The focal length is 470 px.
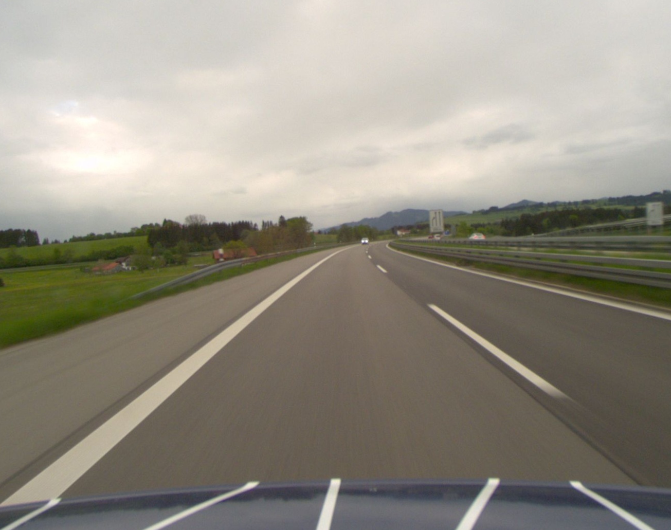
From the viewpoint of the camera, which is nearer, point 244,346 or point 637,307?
point 244,346

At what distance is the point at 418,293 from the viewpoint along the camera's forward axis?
1352 cm

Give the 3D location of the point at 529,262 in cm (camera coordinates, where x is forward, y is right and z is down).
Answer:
(1660, 690, -9)

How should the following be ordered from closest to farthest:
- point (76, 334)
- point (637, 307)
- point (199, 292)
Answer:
point (76, 334), point (637, 307), point (199, 292)

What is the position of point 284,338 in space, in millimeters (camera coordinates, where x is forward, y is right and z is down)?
(8105, -874, 1254)

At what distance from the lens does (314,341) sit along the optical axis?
7.81 metres

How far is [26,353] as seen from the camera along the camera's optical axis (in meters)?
7.64

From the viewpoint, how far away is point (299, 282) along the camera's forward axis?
18.7 m

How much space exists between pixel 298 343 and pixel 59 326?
4.74 meters

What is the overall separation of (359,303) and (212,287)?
8.17m

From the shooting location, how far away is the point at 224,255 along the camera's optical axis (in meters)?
21.7

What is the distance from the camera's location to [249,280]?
67.2 feet

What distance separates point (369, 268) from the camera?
81.6 feet

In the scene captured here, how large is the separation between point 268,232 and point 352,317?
6694 cm

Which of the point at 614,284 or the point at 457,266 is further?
the point at 457,266

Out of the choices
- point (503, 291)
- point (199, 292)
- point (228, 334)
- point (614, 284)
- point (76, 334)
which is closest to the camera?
point (228, 334)

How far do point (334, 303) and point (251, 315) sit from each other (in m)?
2.17

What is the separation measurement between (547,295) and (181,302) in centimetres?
1016

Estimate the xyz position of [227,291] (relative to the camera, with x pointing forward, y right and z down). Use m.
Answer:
(16.24, -3.73, 0.89)

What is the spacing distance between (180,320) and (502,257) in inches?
568

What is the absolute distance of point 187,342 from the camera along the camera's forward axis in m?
7.98

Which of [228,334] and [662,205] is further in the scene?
[662,205]

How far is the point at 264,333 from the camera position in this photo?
8.53 m
